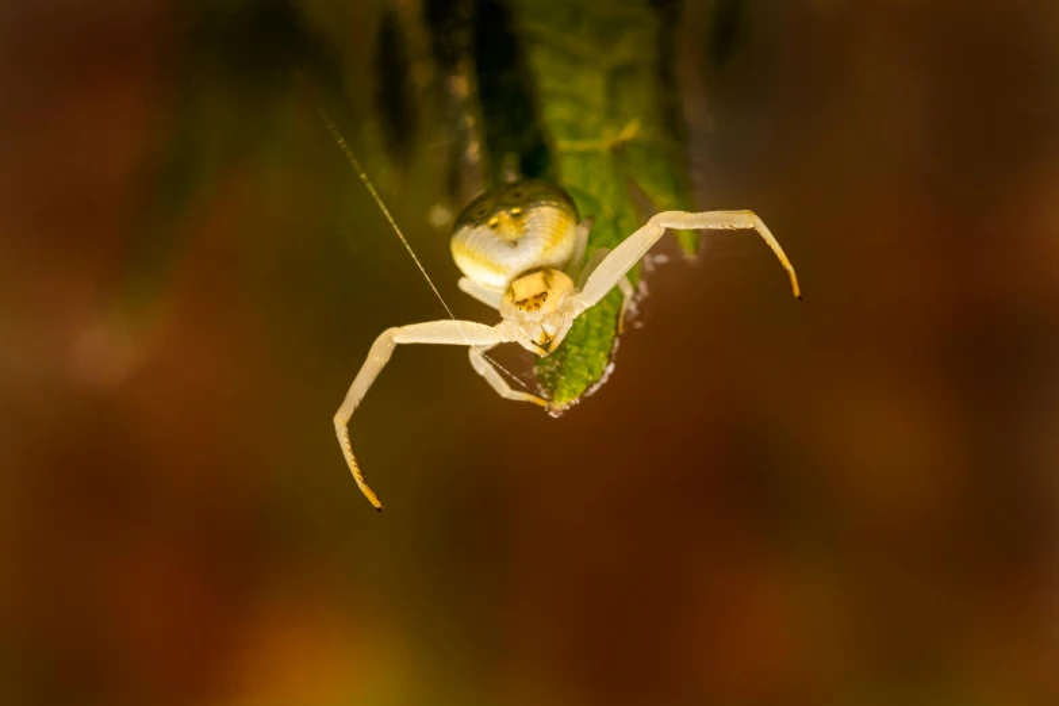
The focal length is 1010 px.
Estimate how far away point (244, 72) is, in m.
0.04
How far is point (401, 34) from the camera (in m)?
0.04
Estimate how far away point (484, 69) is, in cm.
3.8
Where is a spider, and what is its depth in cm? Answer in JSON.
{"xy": [529, 281], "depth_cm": 4.6}
